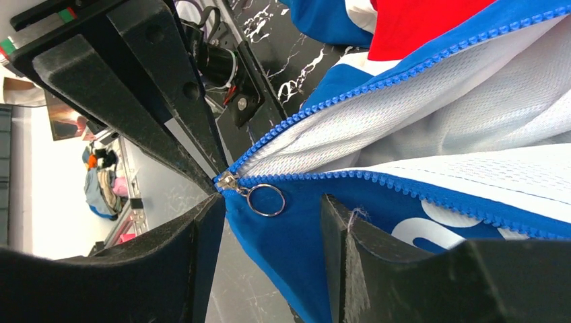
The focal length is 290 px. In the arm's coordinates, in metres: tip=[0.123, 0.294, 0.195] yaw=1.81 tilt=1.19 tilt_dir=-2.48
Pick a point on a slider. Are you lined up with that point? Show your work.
Slider: at (227, 182)
Where the gripper would land if it went straight down: (285, 199)
Gap right in the picture ≈ -0.025 m
Gap up in the picture ≈ 0.009 m
Picture right, in the arm's axes = (cos(yaw), sin(yaw)) = (cos(1.81), sin(1.81)) = (-0.237, 0.972)
Picture up, in the arm's axes = (-sin(yaw), cos(yaw)) = (-0.972, -0.237)
Move = gap right × picture right + gap up × picture up = -0.025 × (-0.237, 0.972) + 0.009 × (-0.972, -0.237) = (-0.003, -0.026) m
New position = tip + move = (0.123, 0.294) + (-0.003, -0.026) = (0.120, 0.268) m
Length of the move = √((-0.003)² + (-0.026)²) = 0.026 m
Lined up (within 0.02 m)? 0.026 ≥ 0.02, so no
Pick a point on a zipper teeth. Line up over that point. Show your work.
Zipper teeth: at (406, 75)
Where the gripper would land if it went straight down: (285, 199)
Gap right in the picture ≈ 0.062 m
Gap up in the picture ≈ 0.055 m
Picture right, in the arm's axes = (cos(yaw), sin(yaw)) = (cos(1.81), sin(1.81)) = (-0.237, 0.972)
Picture up, in the arm's axes = (-sin(yaw), cos(yaw)) = (-0.972, -0.237)
Move = gap right × picture right + gap up × picture up = 0.062 × (-0.237, 0.972) + 0.055 × (-0.972, -0.237) = (-0.068, 0.047) m
New position = tip + move = (0.123, 0.294) + (-0.068, 0.047) = (0.055, 0.341) m
Length of the move = √((-0.068)² + 0.047²) = 0.083 m
Already lined up (within 0.02 m)? 0.083 ≥ 0.02, so no
